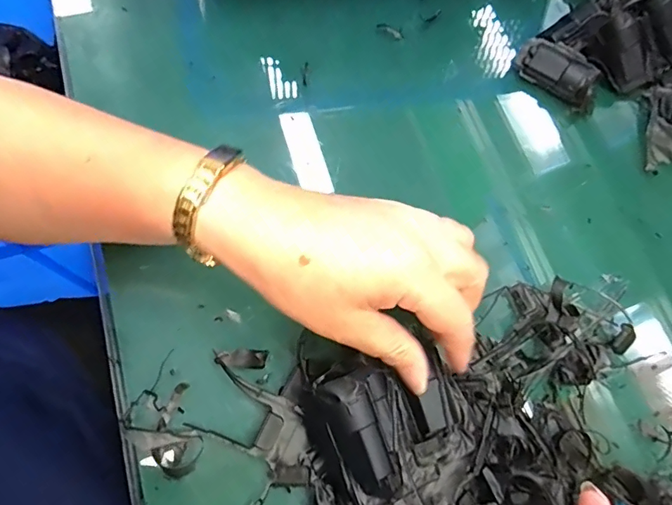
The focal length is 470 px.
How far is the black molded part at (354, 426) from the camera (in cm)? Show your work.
Opposite edges: (363, 368), (377, 497)
Real size ≈ 6.5 cm
Size in pixels = sqrt((377 - 363)^2 + (497 - 368)^2) = 130 px
Depth = focal length * real size / size in pixels = 470 * 6.5 / 130 = 23.5 cm
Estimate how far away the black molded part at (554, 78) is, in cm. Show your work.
Opposite edges: (520, 49), (593, 94)
Real size ≈ 6.6 cm
Size in pixels = sqrt((593 - 520)^2 + (94 - 49)^2) = 86 px
Depth = focal length * real size / size in pixels = 470 * 6.6 / 86 = 36.1 cm
